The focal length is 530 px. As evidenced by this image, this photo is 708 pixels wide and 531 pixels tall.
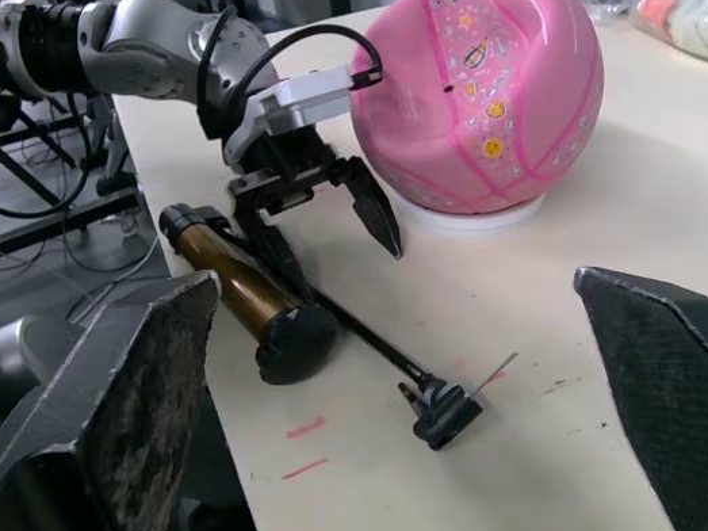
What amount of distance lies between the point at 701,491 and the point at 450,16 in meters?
0.324

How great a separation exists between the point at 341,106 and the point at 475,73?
0.292ft

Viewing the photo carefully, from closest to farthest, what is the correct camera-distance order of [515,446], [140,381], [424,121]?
1. [140,381]
2. [515,446]
3. [424,121]

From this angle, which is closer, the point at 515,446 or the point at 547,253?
the point at 515,446

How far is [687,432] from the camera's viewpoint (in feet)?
0.234

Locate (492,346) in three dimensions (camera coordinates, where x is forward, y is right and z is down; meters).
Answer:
(0.277, 0.071, 0.042)

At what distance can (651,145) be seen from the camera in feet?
1.402

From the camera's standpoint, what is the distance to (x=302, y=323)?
0.270m

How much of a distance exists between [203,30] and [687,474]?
13.49 inches

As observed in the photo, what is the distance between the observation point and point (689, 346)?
7.0 cm

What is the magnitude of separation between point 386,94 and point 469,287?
0.133m

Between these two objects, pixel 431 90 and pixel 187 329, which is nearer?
pixel 187 329

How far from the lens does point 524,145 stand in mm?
295

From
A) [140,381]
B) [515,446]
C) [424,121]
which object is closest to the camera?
[140,381]

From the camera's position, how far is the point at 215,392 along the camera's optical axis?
26.8 centimetres

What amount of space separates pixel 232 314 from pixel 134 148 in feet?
0.949

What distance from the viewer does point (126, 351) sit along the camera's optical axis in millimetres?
64

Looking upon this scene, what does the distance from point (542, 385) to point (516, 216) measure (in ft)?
0.463

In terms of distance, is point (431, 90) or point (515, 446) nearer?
point (515, 446)

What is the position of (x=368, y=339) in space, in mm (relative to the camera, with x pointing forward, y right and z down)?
(286, 8, 39)

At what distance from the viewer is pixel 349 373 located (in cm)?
27.1

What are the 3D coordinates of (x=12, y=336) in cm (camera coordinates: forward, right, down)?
(38.6, -25.2, 5.3)

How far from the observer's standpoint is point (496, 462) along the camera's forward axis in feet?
0.741
